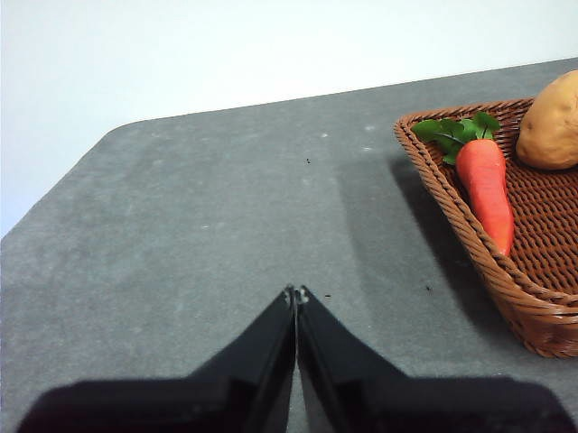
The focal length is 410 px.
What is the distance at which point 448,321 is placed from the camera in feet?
0.883

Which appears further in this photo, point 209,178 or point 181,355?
point 209,178

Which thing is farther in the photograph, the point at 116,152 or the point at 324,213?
the point at 116,152

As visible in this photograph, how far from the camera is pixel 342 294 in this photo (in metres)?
0.305

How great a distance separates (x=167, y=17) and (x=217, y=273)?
534 mm

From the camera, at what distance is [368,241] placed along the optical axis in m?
0.354

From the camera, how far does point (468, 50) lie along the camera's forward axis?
0.736m

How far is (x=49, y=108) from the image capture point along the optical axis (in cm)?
76.1

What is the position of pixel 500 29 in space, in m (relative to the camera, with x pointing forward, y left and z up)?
(0.718, -0.357, 0.328)

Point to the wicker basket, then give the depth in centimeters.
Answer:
(532, 298), 19.2 centimeters

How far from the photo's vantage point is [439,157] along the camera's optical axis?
418mm

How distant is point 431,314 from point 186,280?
19.5 cm

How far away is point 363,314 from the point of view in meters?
0.285

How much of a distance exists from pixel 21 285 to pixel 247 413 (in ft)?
1.281

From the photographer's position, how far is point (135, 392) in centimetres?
5.5

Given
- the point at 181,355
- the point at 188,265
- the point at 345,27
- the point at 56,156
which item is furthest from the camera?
the point at 56,156

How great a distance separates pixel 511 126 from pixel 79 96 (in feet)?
2.325

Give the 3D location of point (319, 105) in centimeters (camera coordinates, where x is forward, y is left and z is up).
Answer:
(70.2, -4.0, 19.1)
